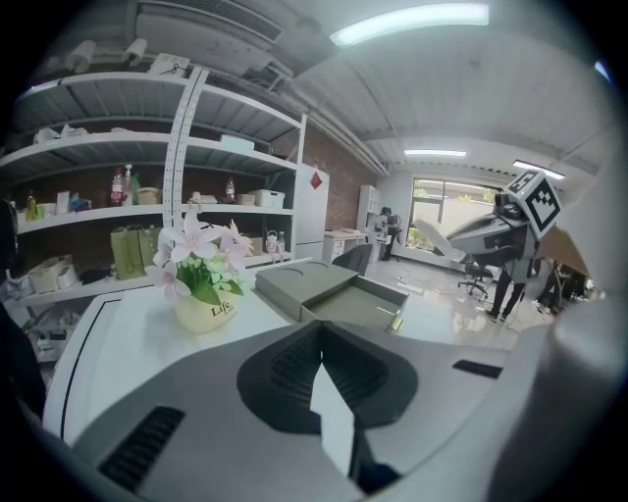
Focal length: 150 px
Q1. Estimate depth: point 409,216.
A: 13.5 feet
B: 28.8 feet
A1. A

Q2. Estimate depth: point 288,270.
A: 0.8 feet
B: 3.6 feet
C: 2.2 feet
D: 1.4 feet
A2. D

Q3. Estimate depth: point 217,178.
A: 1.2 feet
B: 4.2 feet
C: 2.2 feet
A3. B

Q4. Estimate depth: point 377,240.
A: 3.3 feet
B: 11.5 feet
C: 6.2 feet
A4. B

